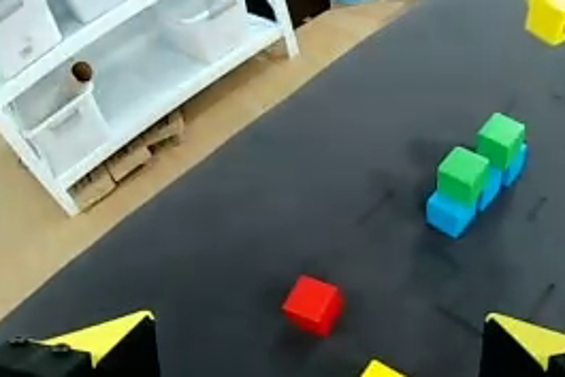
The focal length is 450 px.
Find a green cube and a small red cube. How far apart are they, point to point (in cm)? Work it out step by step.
Green cube: pixel (463, 169), depth ≈ 32.3 cm
Small red cube: pixel (312, 305), depth ≈ 30.4 cm
Gap across the image ≈ 14.8 cm
Depth gap = 32.3 − 30.4 = 1.9 cm
Total distance = √(gap across the image² + depth gap²) = √(14.8² + 1.9²) = 14.9 cm
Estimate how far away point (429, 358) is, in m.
0.287
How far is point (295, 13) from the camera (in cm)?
197.6
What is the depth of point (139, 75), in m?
1.701
